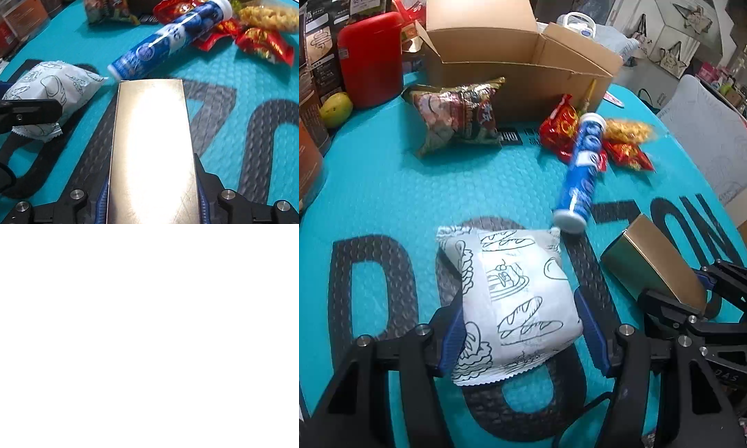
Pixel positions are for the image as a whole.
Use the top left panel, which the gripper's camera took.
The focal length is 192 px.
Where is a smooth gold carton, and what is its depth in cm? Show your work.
Location: (154, 158)
Endpoints: (111, 159), (193, 157)
Span in pixels = √((193 - 111)² + (159 - 157)²) = 82 px
Physical span ≈ 4.3 cm
Depth = focal length × physical span / span in pixels = 192 × 4.3 / 82 = 10.1 cm
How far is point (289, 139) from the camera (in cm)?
12.5
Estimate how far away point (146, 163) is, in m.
0.09
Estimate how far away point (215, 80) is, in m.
0.17
